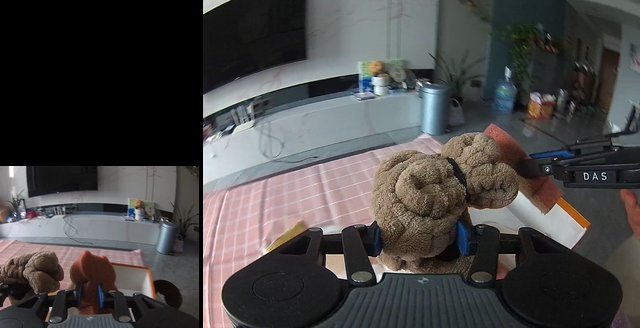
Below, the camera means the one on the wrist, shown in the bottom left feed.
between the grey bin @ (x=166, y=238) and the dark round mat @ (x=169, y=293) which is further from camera the grey bin
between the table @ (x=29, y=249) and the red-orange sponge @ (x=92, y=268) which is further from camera the table
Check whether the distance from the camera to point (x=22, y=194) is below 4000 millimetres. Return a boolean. true
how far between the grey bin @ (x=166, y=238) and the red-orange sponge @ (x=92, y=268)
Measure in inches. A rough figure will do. 57 inches
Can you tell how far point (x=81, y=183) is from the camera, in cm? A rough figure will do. 146 centimetres
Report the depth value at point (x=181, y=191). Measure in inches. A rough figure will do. 53 inches
